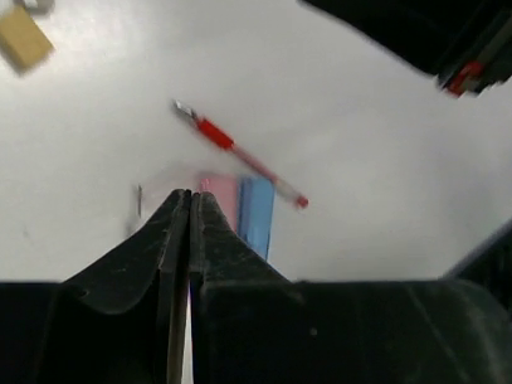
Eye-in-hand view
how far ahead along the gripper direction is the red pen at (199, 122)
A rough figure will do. The red pen at (199, 122) is 15 cm ahead.
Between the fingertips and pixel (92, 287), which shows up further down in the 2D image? Pixel (92, 287) is further down in the 2D image.
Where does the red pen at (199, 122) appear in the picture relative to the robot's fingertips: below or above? The red pen at (199, 122) appears above the robot's fingertips in the picture.
